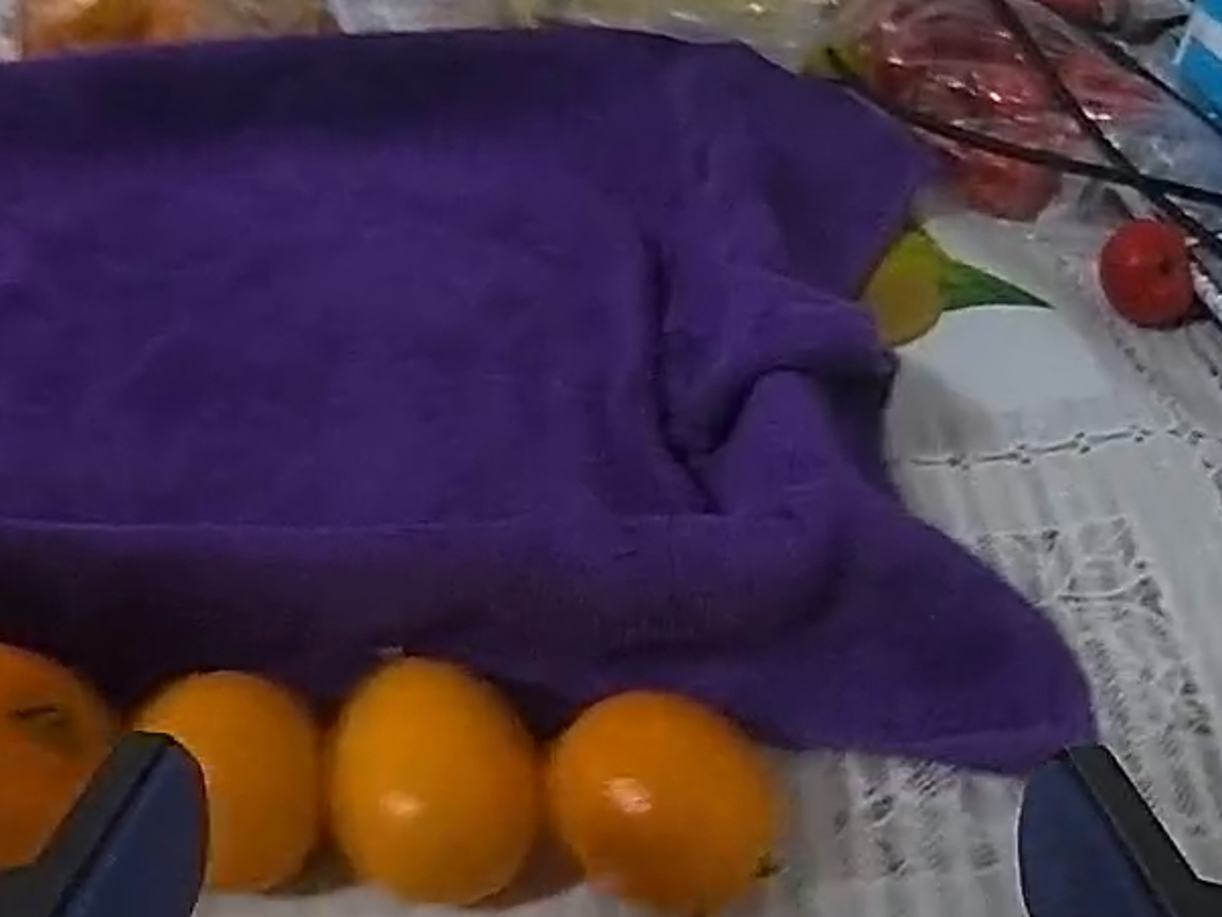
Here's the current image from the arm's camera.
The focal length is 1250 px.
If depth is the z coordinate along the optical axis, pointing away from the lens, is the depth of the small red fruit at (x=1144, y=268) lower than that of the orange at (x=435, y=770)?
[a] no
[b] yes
[a] no
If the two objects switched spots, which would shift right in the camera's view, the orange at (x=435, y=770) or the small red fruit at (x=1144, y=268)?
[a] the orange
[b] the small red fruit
[a] the orange
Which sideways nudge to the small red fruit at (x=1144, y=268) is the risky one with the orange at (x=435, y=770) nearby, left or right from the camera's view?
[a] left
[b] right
[a] left
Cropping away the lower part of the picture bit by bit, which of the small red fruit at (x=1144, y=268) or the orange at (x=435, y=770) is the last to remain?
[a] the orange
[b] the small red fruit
[b] the small red fruit
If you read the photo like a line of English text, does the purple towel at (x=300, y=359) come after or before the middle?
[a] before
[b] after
[a] before
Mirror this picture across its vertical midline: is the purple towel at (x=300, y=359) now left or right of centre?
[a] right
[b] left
[a] right
